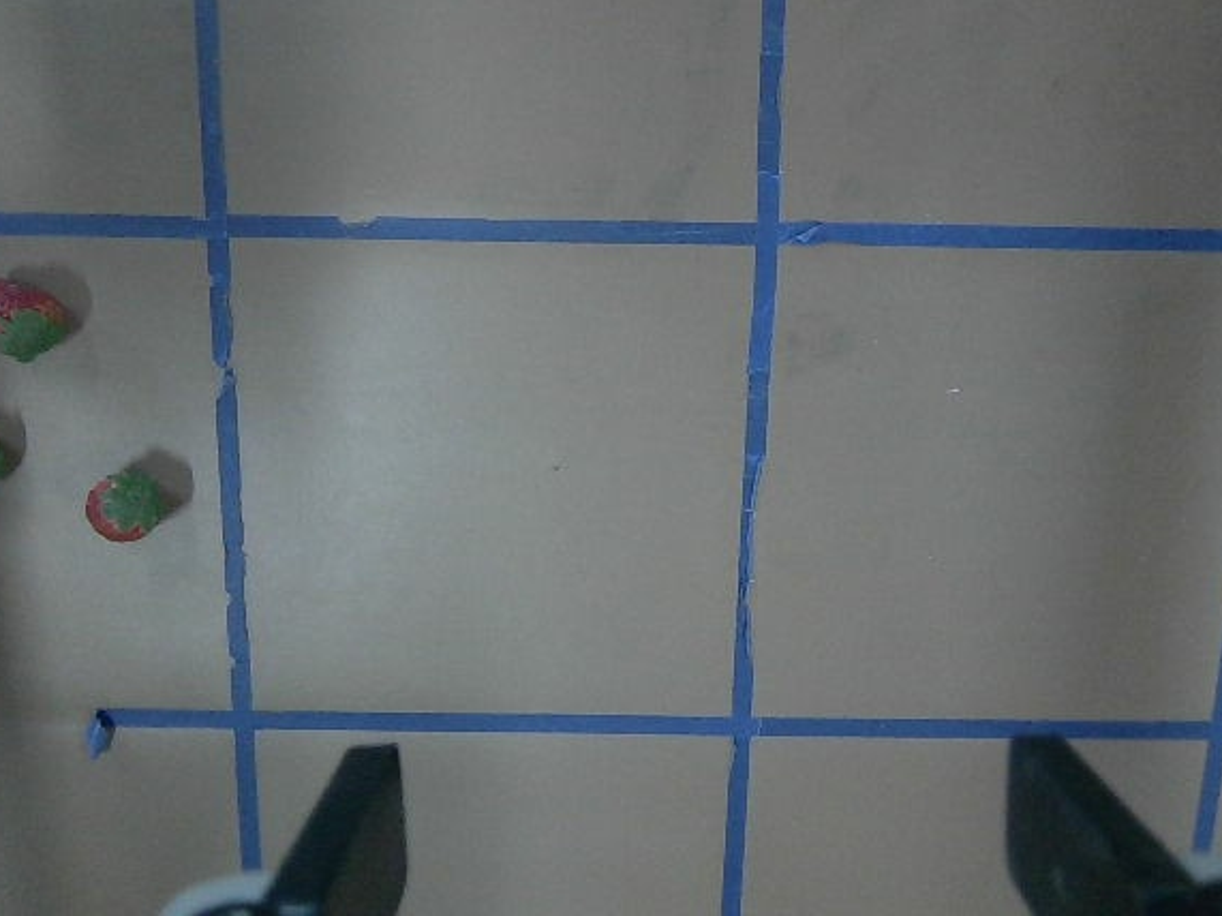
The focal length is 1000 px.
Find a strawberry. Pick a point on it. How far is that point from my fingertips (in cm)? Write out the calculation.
Where the fingertips would meet: at (699, 764), depth: about 16.0 cm
Strawberry: at (24, 317), depth: about 42.1 cm
Forward = object depth - fingertip depth = 42.1 - 16.0 = 26.1 cm
Right of the fingertips: about -26.6 cm
Down from the fingertips: about -9.5 cm
Total distance = sqrt(forward^2 + right^2 + down^2) = sqrt(26.1^2 + (-26.6)^2 + (-9.5)^2) = 38.5 cm
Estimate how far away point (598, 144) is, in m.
0.436
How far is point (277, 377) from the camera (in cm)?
45.4
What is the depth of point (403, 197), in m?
0.440
